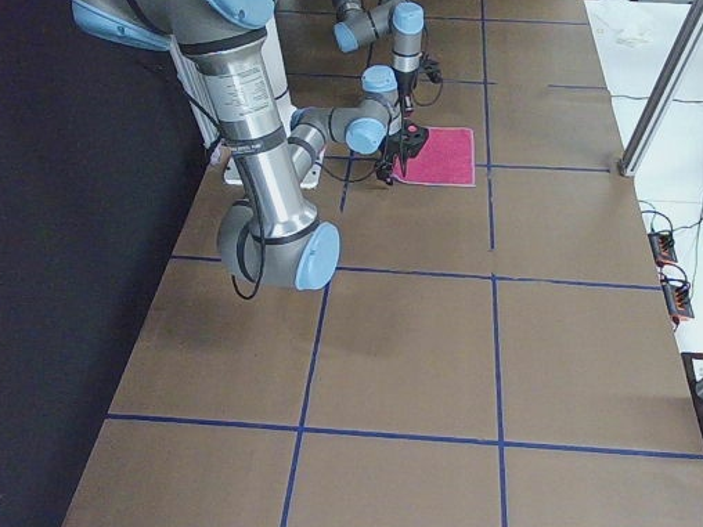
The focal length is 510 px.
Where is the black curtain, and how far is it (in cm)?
(82, 155), 101.7 cm
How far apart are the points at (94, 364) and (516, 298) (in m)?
0.98
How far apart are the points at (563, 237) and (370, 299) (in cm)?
52.9
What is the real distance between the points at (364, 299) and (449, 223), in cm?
32.2
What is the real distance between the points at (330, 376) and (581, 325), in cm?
57.8
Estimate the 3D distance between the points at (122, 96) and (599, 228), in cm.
118.7
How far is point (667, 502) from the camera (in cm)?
94.2
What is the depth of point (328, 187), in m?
1.41
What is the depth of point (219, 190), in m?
1.40
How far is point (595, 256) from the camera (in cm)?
127.8
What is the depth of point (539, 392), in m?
1.07
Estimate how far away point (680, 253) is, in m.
1.41
